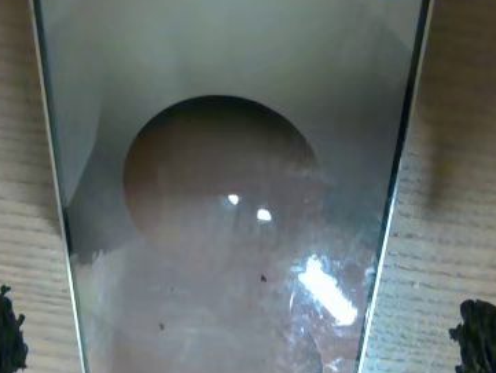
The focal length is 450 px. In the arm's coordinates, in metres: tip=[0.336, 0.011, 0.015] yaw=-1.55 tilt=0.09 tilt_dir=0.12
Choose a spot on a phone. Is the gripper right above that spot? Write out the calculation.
Phone: at (232, 51)
Where the gripper would land: (246, 263)
Gap right in the image ≈ -0.004 m
Gap up in the image ≈ 0.054 m
Image right, in the arm's axes = (cos(yaw), sin(yaw)) = (cos(-1.55), sin(-1.55)) = (0.021, -1.000)
Image up, in the arm's axes = (-sin(yaw), cos(yaw)) = (1.000, 0.021)
Move = gap right × image right + gap up × image up = -0.004 × (0.021, -1.000) + 0.054 × (1.000, 0.021) = (0.054, 0.005) m
Goal = tip + move = (0.336, 0.011) + (0.054, 0.005) = (0.390, 0.016) m
Distance to move = √(0.054² + 0.005²) = 0.054 m
Lined up (within 0.02 m)? 0.054 ≥ 0.02, so no
